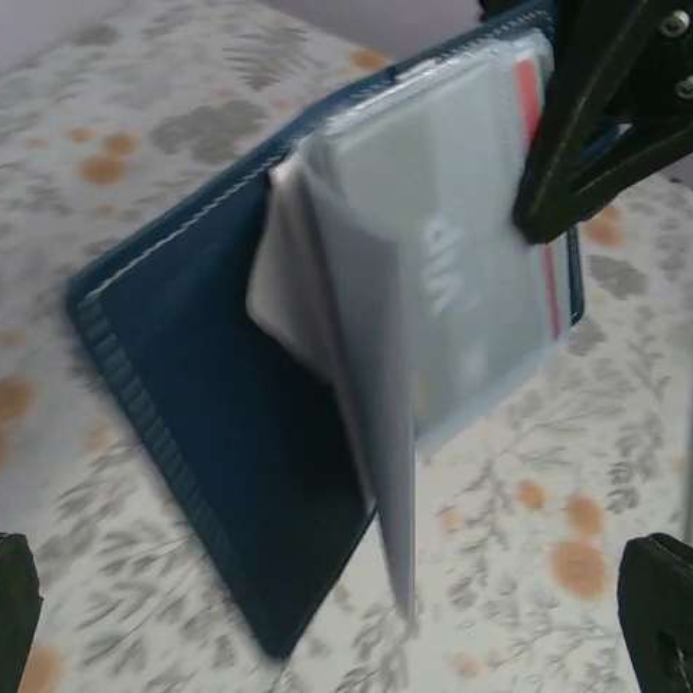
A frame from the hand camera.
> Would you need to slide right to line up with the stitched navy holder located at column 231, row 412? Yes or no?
no
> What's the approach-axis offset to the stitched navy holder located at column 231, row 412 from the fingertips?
0.035 m
